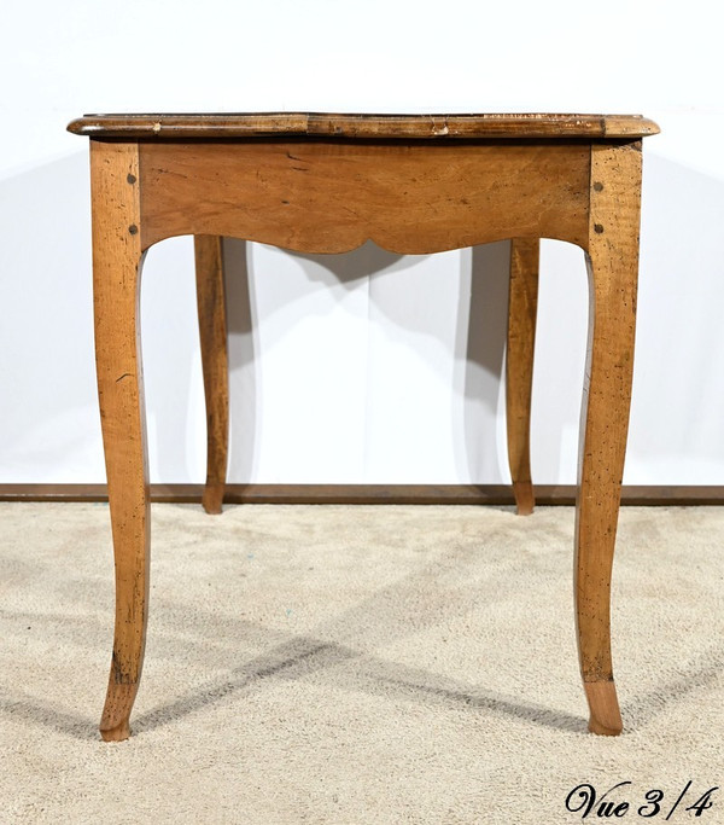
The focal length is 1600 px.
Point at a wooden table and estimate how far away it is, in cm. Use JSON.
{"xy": [344, 215], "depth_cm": 189.3}
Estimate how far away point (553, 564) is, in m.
2.549
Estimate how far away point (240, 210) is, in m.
1.890
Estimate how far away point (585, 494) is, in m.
1.965
